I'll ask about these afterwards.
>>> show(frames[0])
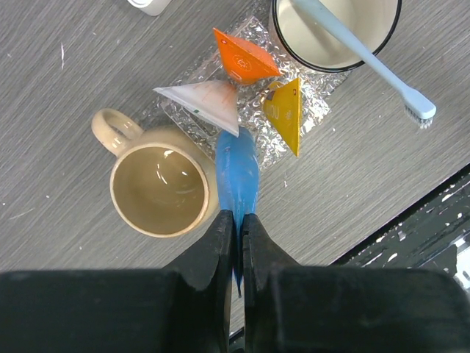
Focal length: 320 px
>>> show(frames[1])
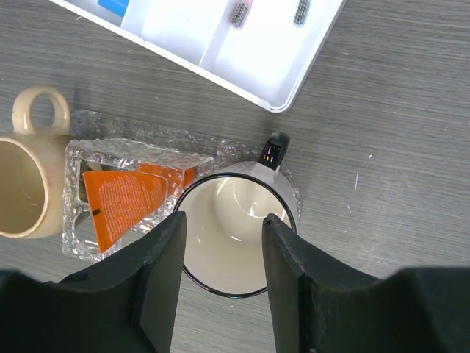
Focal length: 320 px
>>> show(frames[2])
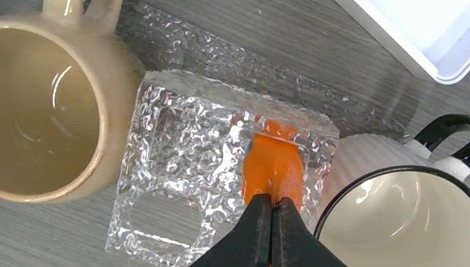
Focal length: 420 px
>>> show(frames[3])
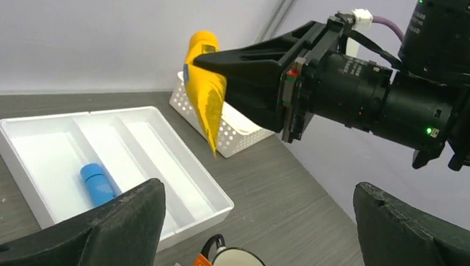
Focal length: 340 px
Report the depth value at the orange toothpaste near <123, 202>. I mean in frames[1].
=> 195 mm
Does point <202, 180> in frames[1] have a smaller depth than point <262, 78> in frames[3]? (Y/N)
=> Y
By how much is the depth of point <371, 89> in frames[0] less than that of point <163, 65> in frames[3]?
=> 494 mm
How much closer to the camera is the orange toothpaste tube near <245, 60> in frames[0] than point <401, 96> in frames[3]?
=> 61 mm
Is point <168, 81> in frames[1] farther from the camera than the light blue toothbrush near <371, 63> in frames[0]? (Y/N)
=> Y
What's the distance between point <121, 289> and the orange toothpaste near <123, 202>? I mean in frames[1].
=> 142 mm
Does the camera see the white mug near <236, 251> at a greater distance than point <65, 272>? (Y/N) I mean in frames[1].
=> N
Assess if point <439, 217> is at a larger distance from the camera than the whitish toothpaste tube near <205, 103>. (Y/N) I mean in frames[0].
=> Y
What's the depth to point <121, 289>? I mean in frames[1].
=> 61 mm
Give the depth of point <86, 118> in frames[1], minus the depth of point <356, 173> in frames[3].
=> -487 mm
